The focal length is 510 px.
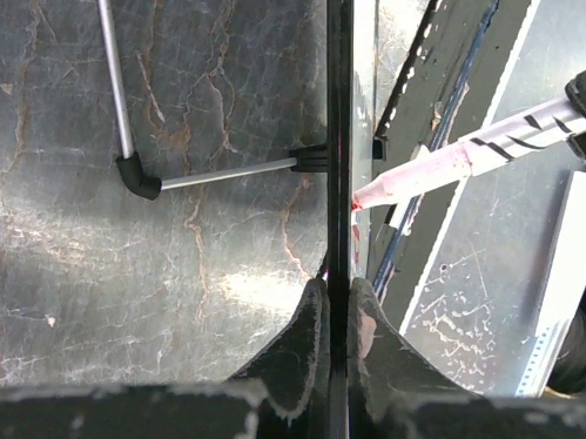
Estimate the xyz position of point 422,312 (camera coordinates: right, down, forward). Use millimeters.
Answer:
(119, 86, 457)

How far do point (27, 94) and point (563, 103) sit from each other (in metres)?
0.204

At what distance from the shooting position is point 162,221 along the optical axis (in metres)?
0.273

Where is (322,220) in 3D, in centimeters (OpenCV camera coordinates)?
(2.1, 0.1, 34.7)

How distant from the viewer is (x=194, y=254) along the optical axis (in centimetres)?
29.0

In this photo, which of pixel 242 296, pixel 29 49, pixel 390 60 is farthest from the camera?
pixel 390 60

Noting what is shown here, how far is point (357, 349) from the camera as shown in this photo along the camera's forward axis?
0.092m

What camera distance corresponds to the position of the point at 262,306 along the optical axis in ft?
1.095

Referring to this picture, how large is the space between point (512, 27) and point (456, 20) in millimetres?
84

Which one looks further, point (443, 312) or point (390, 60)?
point (443, 312)

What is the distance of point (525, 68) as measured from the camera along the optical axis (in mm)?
464

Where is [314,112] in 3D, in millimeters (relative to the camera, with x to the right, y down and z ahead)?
(14, -66, 315)

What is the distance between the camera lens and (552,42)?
0.485 meters

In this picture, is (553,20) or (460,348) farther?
(460,348)

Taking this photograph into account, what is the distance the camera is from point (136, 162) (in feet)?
0.837

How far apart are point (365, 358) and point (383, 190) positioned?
0.049 meters

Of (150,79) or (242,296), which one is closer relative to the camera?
(150,79)

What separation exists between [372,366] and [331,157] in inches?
1.96

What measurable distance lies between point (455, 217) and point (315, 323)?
0.373 m

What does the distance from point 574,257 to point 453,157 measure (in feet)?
2.143

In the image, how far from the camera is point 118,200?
0.839 ft

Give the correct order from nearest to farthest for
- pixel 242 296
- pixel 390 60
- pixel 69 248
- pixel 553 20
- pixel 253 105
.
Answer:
1. pixel 69 248
2. pixel 253 105
3. pixel 242 296
4. pixel 390 60
5. pixel 553 20

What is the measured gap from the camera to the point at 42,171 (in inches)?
9.13
